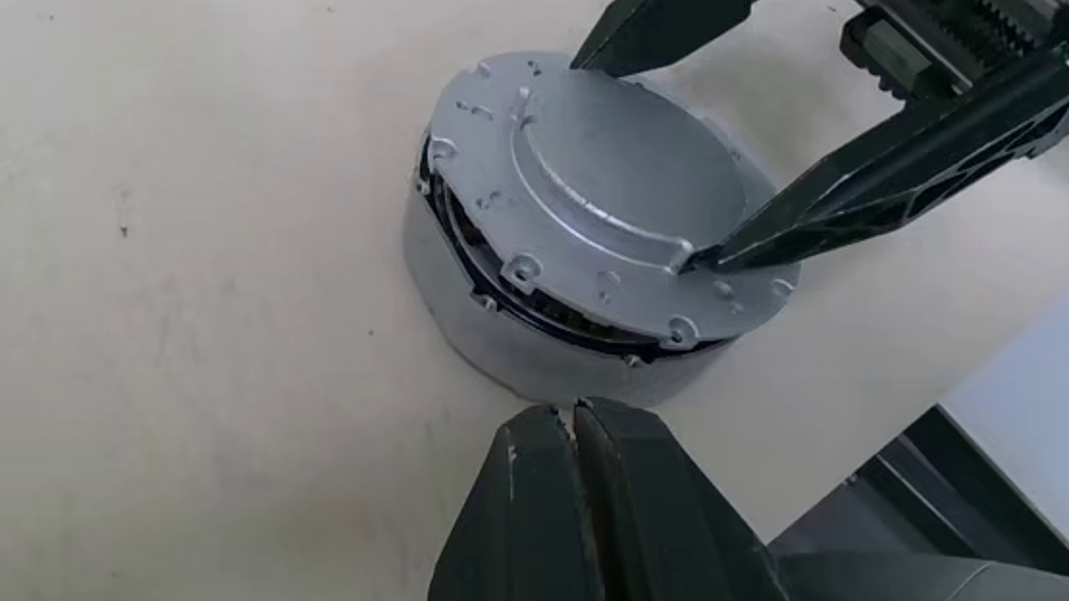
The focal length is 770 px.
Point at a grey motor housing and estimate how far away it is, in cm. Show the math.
Location: (569, 191)
Endpoints: (426, 136), (736, 337)
Size in the image = sqrt((736 - 426)**2 + (337 - 136)**2) = 369 px
Real size ~ 7.8 cm
Depth = focal length * real size / size in the image = 770 * 7.8 / 369 = 16.3 cm
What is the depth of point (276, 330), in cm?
17.4
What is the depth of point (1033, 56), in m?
0.142
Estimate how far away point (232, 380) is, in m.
0.166
